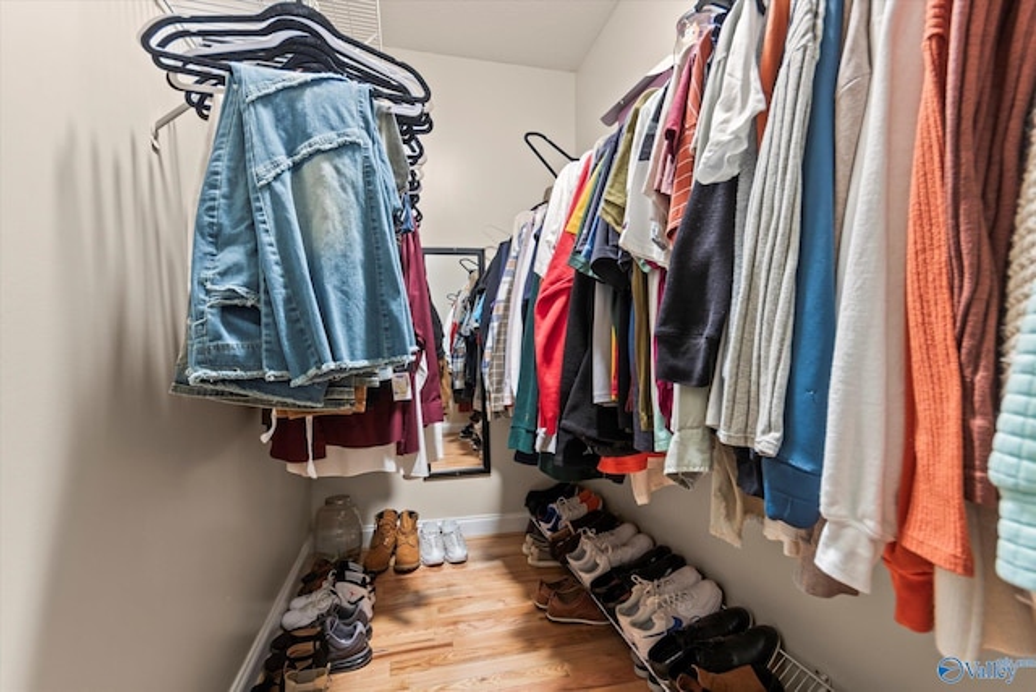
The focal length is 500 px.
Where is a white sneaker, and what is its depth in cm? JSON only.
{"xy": [674, 615], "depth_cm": 134.3}
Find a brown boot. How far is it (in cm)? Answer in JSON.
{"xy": [382, 542], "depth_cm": 192.0}
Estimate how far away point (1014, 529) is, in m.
0.559
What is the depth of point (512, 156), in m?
2.231
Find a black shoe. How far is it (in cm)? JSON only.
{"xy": [729, 652], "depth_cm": 117.9}
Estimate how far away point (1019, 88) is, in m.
0.613
